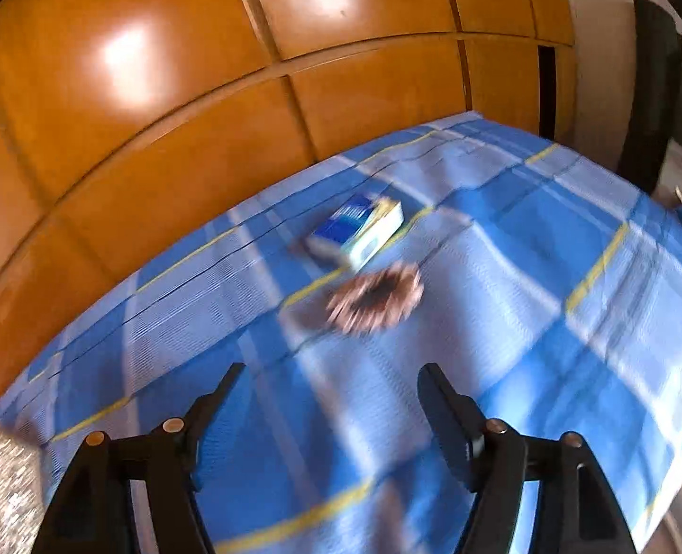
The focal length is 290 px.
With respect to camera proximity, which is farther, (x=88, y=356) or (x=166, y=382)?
(x=88, y=356)

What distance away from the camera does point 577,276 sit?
0.182 m

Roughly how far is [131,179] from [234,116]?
0.557ft

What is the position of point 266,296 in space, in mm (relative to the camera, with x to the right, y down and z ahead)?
(-65, 17, 251)

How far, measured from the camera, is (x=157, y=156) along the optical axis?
0.314 metres

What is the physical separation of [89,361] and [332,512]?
1.092 ft

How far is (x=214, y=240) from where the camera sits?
34.1cm

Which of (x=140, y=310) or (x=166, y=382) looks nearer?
(x=166, y=382)

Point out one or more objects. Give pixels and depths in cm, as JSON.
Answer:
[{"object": "blue checked bed", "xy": [553, 240], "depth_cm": 21.4}, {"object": "brown fuzzy scrunchie", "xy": [376, 301], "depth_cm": 20.5}, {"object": "small blue-and-white box", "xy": [357, 231], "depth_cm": 24.7}]

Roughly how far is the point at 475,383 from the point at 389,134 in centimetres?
42.1

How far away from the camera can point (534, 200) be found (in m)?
0.256

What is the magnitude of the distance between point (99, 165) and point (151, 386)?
0.992 ft

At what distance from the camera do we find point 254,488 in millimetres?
139

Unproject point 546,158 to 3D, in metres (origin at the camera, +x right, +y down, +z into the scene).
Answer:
(0.290, -0.170, 0.311)

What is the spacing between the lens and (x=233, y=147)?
1.202 feet

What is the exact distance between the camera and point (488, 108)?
0.545m

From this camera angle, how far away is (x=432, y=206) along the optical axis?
275mm

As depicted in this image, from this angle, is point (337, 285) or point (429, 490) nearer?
point (429, 490)
